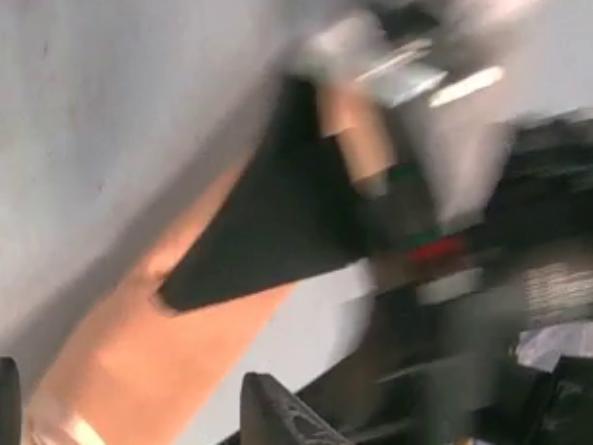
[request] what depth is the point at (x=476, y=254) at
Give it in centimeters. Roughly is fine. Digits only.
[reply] 21
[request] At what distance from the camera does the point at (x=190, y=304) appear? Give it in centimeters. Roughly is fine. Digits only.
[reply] 32
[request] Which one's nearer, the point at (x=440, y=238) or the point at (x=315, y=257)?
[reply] point at (x=440, y=238)
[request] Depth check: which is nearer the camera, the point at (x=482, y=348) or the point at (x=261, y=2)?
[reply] point at (x=482, y=348)
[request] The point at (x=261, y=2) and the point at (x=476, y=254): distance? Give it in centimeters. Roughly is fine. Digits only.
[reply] 24
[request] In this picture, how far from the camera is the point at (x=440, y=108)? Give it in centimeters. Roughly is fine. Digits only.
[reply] 20
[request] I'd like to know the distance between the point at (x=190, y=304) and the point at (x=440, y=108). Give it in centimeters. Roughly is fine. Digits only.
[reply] 15
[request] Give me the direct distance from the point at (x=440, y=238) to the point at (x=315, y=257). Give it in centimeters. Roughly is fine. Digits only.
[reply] 11
